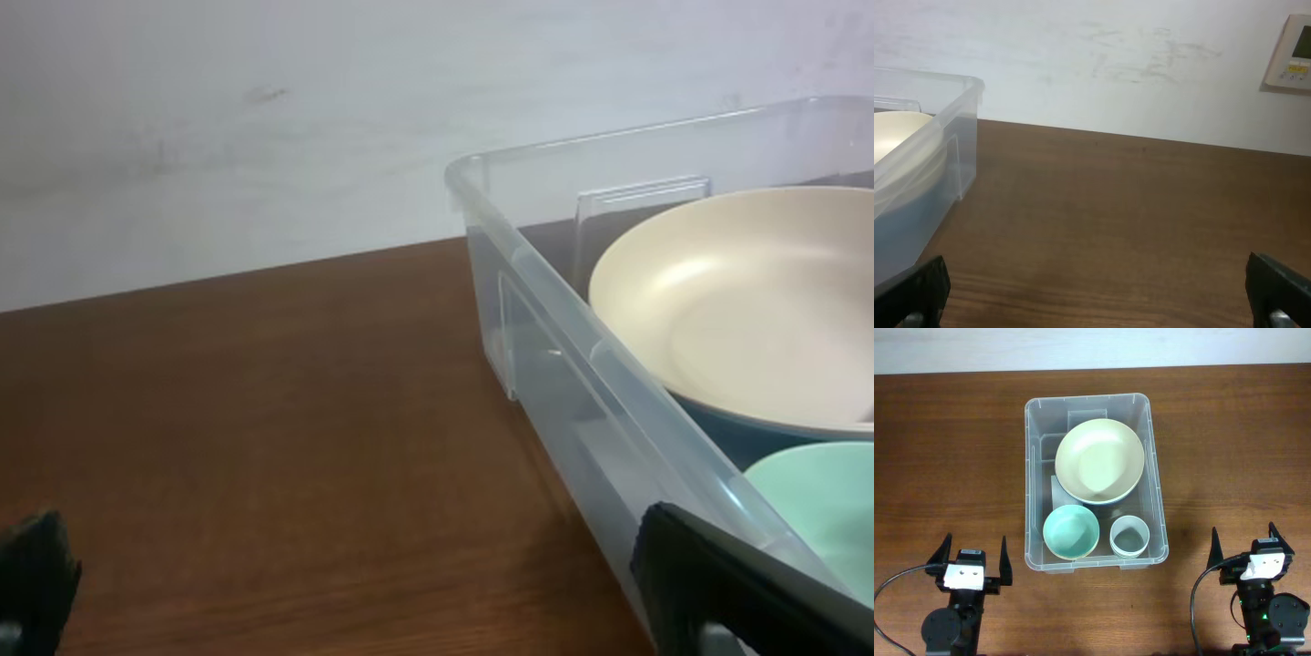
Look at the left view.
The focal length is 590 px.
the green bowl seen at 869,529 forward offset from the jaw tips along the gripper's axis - 10.4 centimetres
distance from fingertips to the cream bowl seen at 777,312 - 39.0 centimetres
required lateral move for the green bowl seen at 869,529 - right
